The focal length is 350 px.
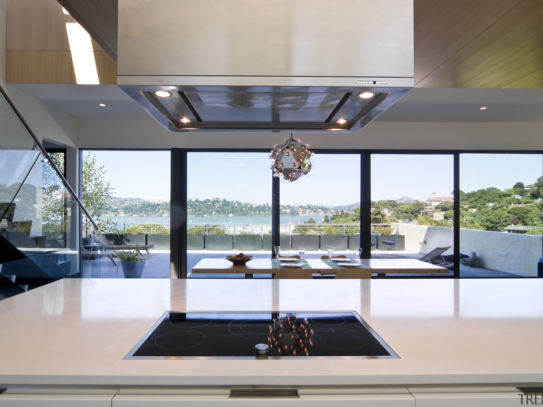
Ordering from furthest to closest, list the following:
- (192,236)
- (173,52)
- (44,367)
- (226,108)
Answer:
(192,236) > (226,108) > (173,52) > (44,367)

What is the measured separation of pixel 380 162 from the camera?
232 inches

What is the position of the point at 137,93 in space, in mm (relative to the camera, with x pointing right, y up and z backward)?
(-521, 430, -1359)

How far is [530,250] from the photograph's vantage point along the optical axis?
595 centimetres

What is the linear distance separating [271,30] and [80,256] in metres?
3.76

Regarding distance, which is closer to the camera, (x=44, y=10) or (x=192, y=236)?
(x=44, y=10)

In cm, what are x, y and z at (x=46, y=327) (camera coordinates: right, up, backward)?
(-79, -44, -122)

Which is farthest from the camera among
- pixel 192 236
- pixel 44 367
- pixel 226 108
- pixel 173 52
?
pixel 192 236

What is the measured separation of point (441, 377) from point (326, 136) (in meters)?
5.09

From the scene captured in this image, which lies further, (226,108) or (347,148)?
(347,148)

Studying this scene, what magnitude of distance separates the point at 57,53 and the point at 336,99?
3.69 meters

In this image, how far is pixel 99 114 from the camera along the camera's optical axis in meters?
5.32

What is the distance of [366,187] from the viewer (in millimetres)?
5857

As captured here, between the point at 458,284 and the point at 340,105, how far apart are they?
1.23 m

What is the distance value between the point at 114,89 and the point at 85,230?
1.99 meters

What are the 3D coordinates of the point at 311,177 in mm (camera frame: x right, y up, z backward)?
(662, 428, -5821)

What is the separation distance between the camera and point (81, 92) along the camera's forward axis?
4.26 meters

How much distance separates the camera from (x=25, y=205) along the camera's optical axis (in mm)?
3244

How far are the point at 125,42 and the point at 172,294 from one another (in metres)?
1.13

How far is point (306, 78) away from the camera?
1303 millimetres

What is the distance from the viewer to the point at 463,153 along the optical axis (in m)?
5.92

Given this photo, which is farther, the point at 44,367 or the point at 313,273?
the point at 313,273

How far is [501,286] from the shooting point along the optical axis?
1.93m
